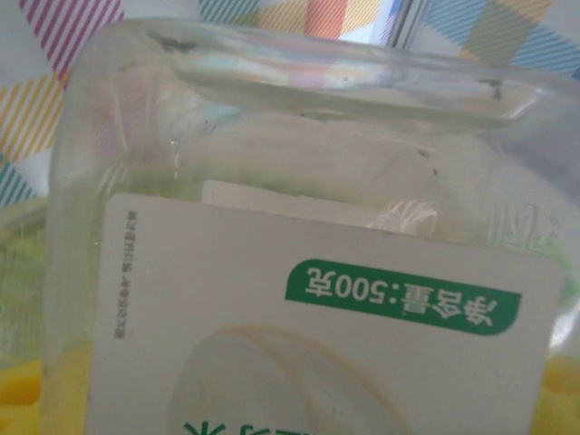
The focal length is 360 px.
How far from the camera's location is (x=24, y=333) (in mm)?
178

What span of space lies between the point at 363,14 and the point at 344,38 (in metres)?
0.05

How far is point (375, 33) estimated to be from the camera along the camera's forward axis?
0.67 m

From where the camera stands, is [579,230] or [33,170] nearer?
[579,230]

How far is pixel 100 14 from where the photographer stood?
35.6 cm

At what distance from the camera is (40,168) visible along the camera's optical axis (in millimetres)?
434

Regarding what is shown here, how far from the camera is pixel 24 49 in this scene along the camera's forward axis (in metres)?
0.34

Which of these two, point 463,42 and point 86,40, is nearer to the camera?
point 86,40

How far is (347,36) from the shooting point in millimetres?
626

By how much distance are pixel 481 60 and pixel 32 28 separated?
660 mm

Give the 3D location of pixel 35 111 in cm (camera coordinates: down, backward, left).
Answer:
(-11.7, -38.3, 27.1)

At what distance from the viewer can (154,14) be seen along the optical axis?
389mm

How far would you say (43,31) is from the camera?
33.7cm

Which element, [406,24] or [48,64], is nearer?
[48,64]

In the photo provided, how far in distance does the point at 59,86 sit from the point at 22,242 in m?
0.30

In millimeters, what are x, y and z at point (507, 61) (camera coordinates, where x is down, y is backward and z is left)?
(-265, -593, -374)

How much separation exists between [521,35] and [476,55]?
7.6cm
